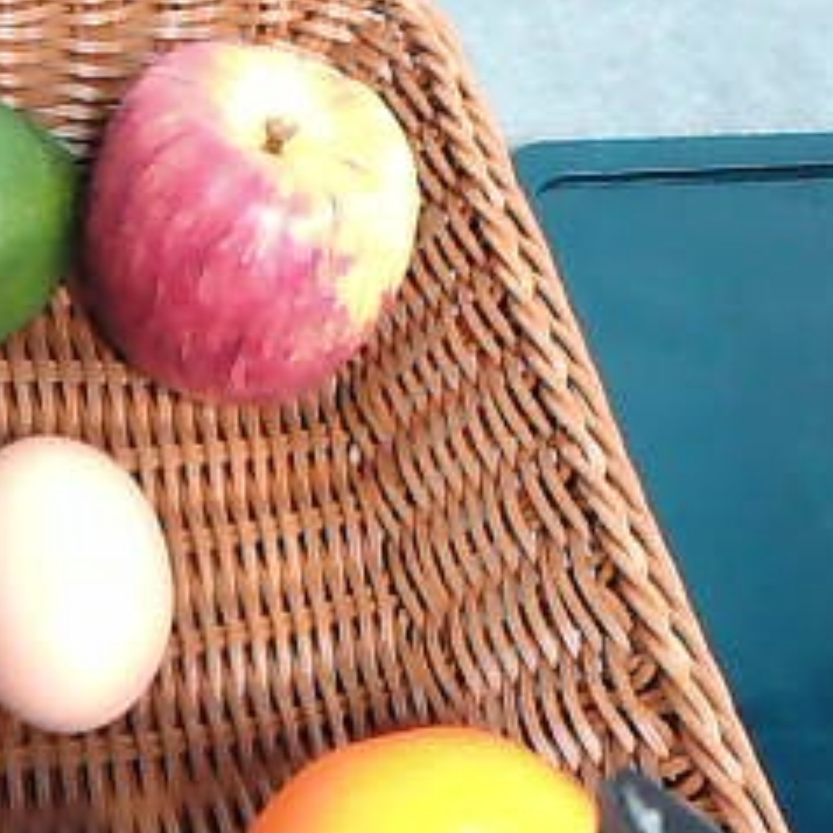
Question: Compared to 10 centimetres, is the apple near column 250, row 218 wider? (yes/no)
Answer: No

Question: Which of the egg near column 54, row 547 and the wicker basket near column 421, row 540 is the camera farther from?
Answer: The wicker basket

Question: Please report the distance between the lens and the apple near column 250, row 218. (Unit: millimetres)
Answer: 315 millimetres

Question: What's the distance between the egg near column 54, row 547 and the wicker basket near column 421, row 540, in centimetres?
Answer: 9.4 centimetres

